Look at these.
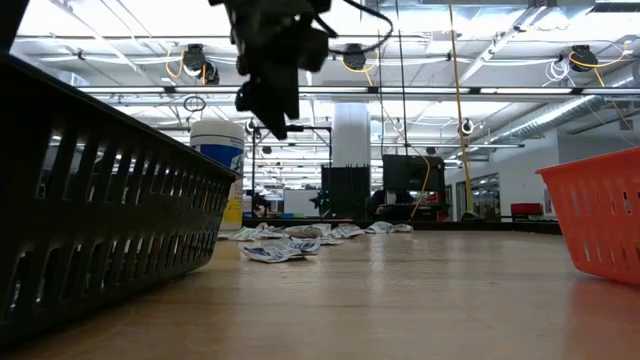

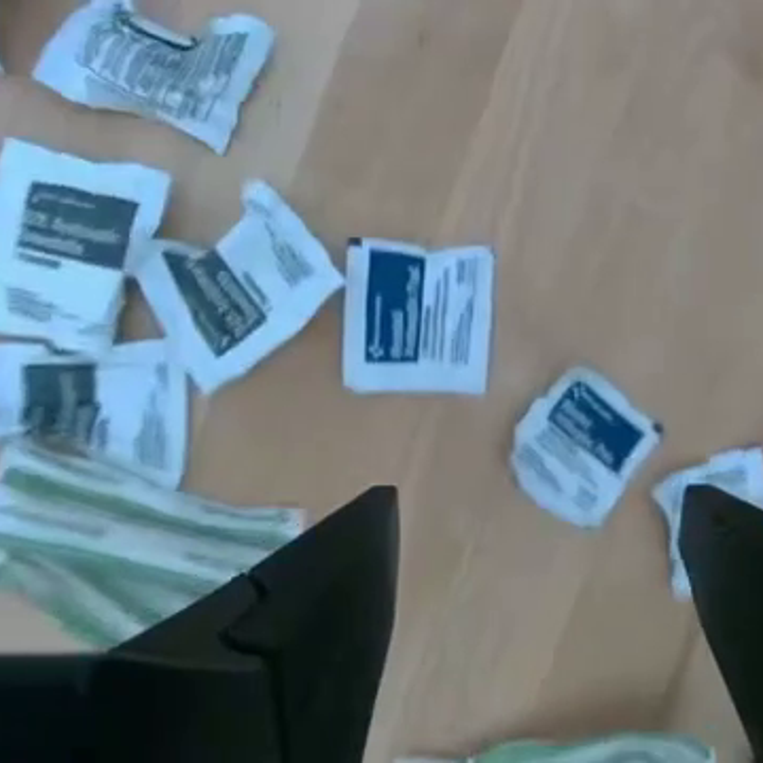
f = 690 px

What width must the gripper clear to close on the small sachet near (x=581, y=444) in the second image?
Approximately 45 millimeters.
